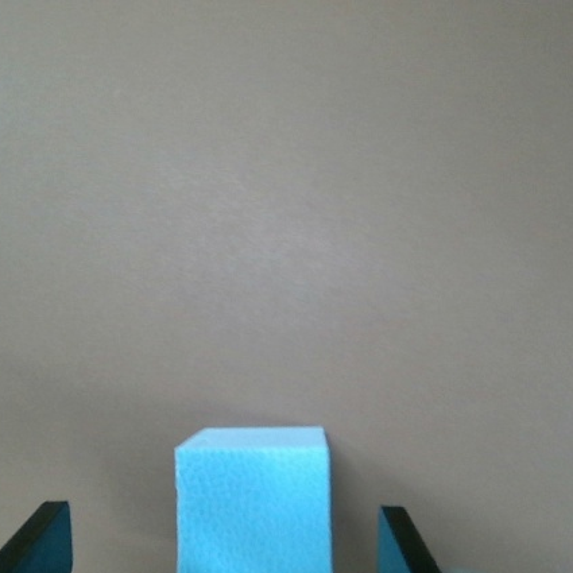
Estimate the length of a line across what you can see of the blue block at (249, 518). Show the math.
Actual span: about 5.4 cm
Edge pixels: (177, 520), (330, 517)
Apparent span = sqrt((330 - 177)^2 + (520 - 517)^2) = 153 px
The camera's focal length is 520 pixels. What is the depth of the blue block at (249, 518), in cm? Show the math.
Distance = focal length * actual span / apparent span = 520 * 5.4 / 153 = 18.4 cm
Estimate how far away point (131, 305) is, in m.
0.267
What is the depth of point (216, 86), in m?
0.273
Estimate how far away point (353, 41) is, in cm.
27.0
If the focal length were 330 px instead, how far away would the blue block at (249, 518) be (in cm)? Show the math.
Distance = focal length * actual span / apparent span = 330 * 5.4 / 153 = 11.6 cm
